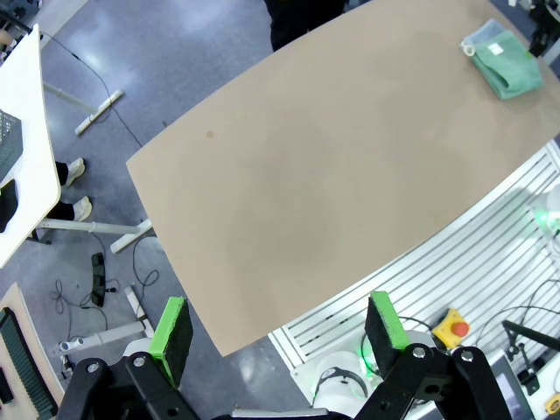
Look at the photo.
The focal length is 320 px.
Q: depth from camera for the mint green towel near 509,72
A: 0.592m.
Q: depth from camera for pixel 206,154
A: 0.781m.
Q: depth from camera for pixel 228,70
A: 1.785m.
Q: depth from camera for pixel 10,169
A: 0.997m.
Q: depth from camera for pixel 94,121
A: 2.004m.
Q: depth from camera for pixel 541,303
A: 0.674m.
